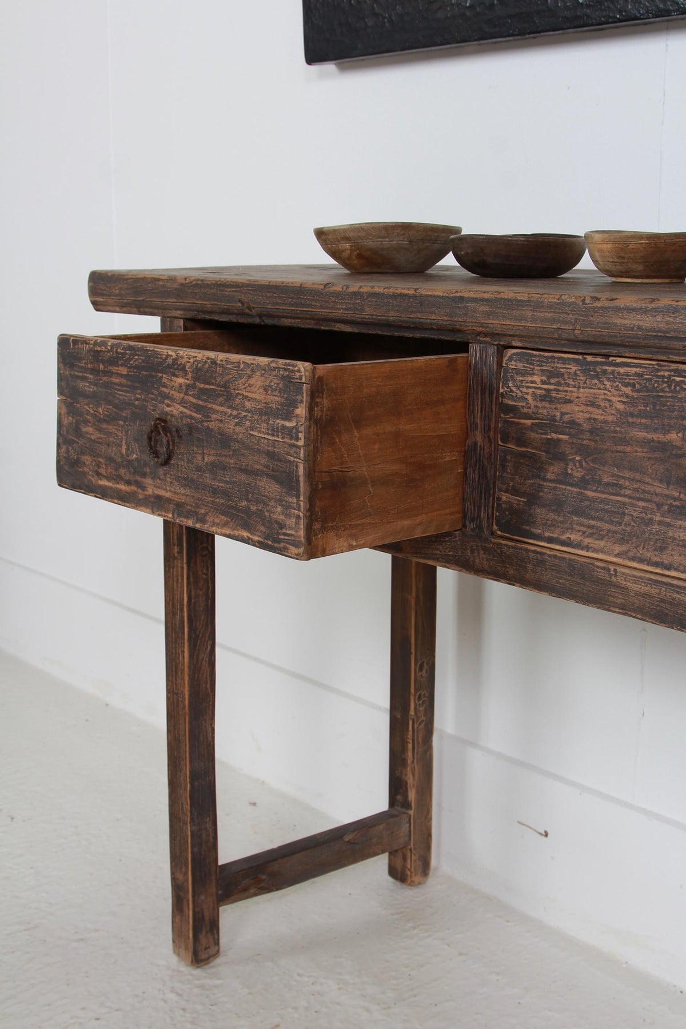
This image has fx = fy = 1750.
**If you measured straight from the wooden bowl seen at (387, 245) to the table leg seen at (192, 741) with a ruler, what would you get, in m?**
0.70

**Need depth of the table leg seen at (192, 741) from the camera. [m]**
2.27

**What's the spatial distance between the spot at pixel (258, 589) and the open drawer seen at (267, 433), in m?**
1.30

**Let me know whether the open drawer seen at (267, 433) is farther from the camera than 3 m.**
no

